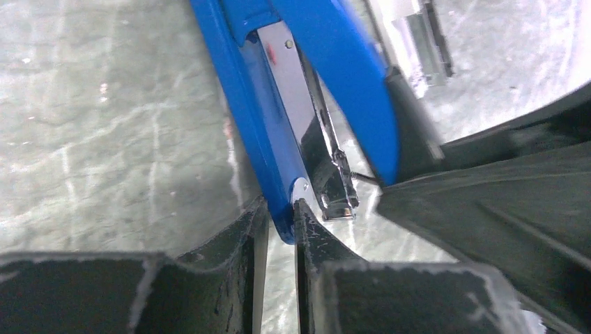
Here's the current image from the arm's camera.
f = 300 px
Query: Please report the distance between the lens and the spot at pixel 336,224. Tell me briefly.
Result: Maybe 20.4cm.
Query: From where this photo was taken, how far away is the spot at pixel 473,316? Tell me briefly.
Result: Depth: 3.1cm.
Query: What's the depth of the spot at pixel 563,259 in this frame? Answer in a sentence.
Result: It's roughly 9.7cm from the lens.
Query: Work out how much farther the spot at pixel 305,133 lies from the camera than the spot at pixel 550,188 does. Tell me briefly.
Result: By about 4.1cm.
